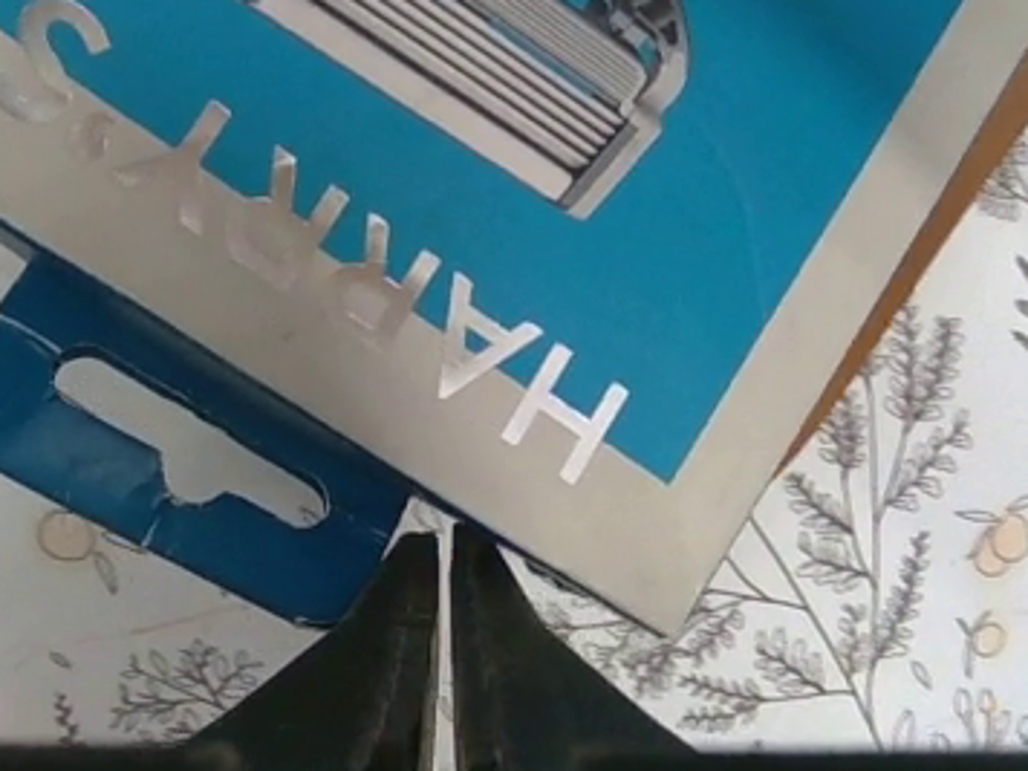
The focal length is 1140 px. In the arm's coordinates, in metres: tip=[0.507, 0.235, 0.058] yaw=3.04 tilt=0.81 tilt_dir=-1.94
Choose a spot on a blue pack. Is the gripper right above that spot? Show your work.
Blue pack: at (469, 93)
Where the gripper would land: (384, 506)
Offset right in the picture ~ -0.004 m
Offset up in the picture ~ 0.054 m
Picture right, in the arm's axes = (cos(yaw), sin(yaw)) = (cos(3.04), sin(3.04)) = (-0.995, 0.101)
Picture up, in the arm's axes = (-sin(yaw), cos(yaw)) = (-0.101, -0.995)
Move = offset right * picture right + offset up * picture up = -0.004 * (-0.995, 0.101) + 0.054 * (-0.101, -0.995) = (-0.001, -0.054) m
Goal = tip + move = (0.507, 0.235) + (-0.001, -0.054) = (0.506, 0.181) m
Length of the move = sqrt((-0.001)**2 + (-0.054)**2) = 0.054 m
Lined up (within 0.02 m)? 0.054 >= 0.02, so no
